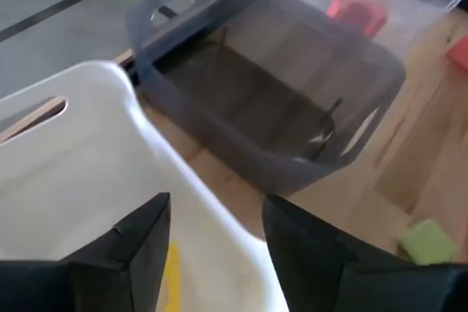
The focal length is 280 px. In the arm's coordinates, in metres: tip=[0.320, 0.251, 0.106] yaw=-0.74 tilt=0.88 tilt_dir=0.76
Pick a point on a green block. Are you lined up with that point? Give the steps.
Green block: at (431, 248)
Where the gripper would land if lowered straight down: (196, 262)
Error right in the image ~ 0.185 m
Error up in the image ~ 0.011 m
Image right, in the arm's axes = (cos(yaw), sin(yaw)) = (cos(-0.74), sin(-0.74)) = (0.738, -0.674)
Image up, in the arm's axes = (-sin(yaw), cos(yaw)) = (0.674, 0.738)
Move = error right * image right + error up * image up = 0.185 * (0.738, -0.674) + 0.011 * (0.674, 0.738) = (0.144, -0.117) m
New position = tip + move = (0.320, 0.251) + (0.144, -0.117) = (0.464, 0.134) m
Length of the move = sqrt(0.144**2 + (-0.117)**2) = 0.186 m
Lined up (within 0.02 m)? 0.186 >= 0.02, so no
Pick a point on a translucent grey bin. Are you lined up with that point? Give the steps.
Translucent grey bin: at (271, 81)
Where the gripper would land if lowered straight down: (196, 262)
Error right in the image ~ 0.084 m
Error up in the image ~ 0.192 m
Image right, in the arm's axes = (cos(yaw), sin(yaw)) = (cos(-0.74), sin(-0.74)) = (0.738, -0.674)
Image up, in the arm's axes = (-sin(yaw), cos(yaw)) = (0.674, 0.738)
Move = error right * image right + error up * image up = 0.084 * (0.738, -0.674) + 0.192 * (0.674, 0.738) = (0.191, 0.085) m
New position = tip + move = (0.320, 0.251) + (0.191, 0.085) = (0.511, 0.336) m
Length of the move = sqrt(0.191**2 + 0.085**2) = 0.209 m
Lined up (within 0.02 m)? 0.209 >= 0.02, so no
